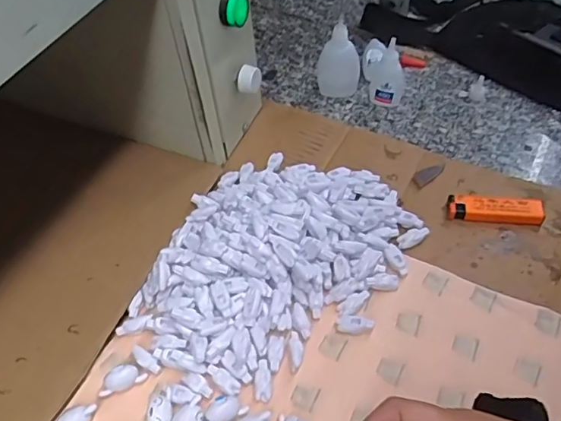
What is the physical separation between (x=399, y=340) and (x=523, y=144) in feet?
0.837

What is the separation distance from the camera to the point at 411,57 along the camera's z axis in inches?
24.33

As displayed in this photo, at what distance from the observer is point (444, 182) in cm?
49.7

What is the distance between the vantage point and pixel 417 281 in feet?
1.424

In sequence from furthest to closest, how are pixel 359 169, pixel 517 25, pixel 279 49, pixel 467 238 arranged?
pixel 279 49 → pixel 517 25 → pixel 359 169 → pixel 467 238

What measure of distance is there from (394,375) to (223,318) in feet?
0.434

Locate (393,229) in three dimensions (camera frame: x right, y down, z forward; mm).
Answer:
(98, 17, 464)

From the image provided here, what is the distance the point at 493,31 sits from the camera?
60.5cm

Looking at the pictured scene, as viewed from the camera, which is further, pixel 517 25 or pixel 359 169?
pixel 517 25

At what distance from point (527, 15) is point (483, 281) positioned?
349 millimetres

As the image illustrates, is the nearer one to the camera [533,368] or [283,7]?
[533,368]

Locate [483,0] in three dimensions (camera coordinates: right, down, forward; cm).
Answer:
(24.8, -25.5, 65.3)

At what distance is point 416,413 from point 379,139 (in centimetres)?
32.8

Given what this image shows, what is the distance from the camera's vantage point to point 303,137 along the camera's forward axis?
54.7 cm

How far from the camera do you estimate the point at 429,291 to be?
0.429m

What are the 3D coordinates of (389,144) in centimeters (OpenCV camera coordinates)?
(10.9, -6.6, 53.8)

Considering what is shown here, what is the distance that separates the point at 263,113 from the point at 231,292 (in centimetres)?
22.1

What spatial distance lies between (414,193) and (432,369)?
0.561 ft

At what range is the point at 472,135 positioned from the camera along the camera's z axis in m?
0.542

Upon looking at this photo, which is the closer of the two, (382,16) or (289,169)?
(289,169)

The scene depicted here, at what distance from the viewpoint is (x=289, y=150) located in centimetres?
53.8

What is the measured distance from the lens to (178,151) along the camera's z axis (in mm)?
517

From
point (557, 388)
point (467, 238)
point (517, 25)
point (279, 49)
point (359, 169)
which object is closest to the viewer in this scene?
point (557, 388)
